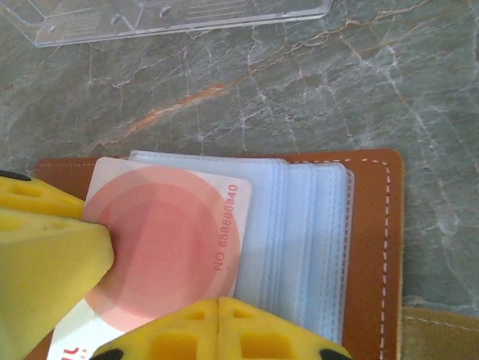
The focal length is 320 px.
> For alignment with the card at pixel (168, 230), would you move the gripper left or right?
Left, as far as I can tell.
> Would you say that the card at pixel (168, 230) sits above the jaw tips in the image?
Yes.
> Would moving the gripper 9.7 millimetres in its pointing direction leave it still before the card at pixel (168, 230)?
Yes.
